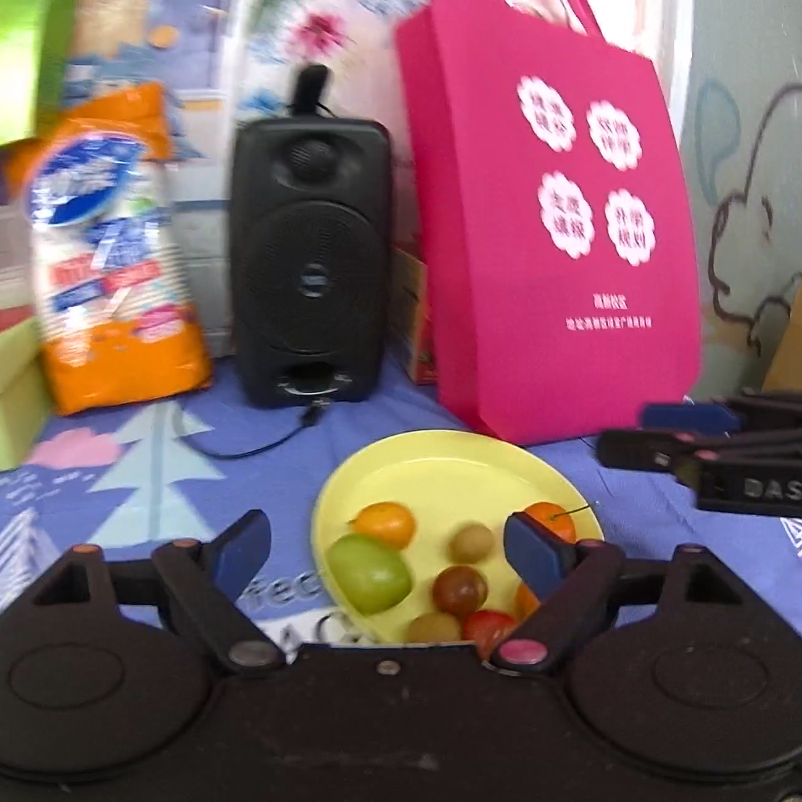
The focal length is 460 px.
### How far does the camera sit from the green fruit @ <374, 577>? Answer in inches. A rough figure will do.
Roughly 9 inches from the viewpoint.

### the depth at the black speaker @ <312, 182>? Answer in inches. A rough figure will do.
12 inches.

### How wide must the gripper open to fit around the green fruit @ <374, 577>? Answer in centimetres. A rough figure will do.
Best guess: 4 centimetres.

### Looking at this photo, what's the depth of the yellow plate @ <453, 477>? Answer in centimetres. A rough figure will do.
Approximately 33 centimetres.

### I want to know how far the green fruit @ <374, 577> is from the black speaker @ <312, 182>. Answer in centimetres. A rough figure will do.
About 26 centimetres apart.

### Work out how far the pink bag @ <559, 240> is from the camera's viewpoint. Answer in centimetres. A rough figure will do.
33 centimetres from the camera.

